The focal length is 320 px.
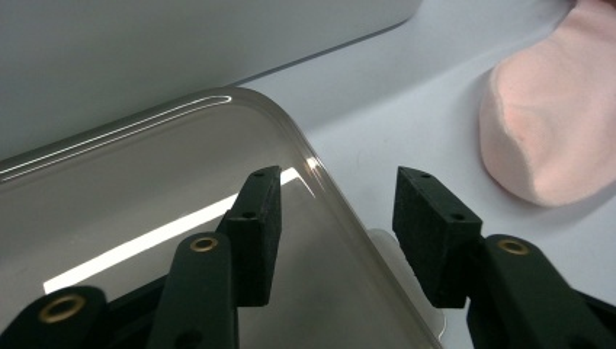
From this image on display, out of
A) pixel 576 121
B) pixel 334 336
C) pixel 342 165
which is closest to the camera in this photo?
pixel 334 336

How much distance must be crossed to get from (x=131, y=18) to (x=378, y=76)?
121 millimetres

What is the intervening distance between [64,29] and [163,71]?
3.7 cm

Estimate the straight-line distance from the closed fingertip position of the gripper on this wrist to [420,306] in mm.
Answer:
51

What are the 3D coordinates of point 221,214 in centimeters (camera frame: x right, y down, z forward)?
(-3.5, 1.6, 12.8)

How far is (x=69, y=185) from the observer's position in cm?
13.0

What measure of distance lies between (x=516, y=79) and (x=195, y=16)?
0.578 feet

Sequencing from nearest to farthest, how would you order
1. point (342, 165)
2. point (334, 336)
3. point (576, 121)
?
point (334, 336) → point (342, 165) → point (576, 121)

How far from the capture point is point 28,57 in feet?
0.344

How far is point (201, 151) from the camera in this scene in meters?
0.142

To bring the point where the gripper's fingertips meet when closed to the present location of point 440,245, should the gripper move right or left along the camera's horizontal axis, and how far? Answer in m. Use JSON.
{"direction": "right", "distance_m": 0.020}

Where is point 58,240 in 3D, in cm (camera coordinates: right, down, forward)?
(-9.5, 2.5, 11.9)

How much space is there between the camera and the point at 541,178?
0.150m

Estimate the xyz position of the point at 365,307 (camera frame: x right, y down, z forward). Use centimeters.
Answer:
(2.0, 4.8, 11.4)

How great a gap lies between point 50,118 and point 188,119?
0.053 m

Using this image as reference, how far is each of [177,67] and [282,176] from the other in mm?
66

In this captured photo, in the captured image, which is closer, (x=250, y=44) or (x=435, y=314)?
(x=435, y=314)

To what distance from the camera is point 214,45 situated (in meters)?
0.137

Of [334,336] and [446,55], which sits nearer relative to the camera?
[334,336]

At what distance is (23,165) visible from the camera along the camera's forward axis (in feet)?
0.430

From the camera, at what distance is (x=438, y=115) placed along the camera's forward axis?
164 millimetres

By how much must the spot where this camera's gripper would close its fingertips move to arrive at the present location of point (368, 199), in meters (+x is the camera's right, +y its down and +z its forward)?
(0.016, 0.003, 0.024)

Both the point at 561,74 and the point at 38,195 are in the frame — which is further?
the point at 561,74

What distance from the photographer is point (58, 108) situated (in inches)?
4.92

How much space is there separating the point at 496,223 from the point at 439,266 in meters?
0.084

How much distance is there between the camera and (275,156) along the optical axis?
143 mm

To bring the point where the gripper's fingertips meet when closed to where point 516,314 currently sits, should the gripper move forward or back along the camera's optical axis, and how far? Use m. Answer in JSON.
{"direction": "back", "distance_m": 0.064}
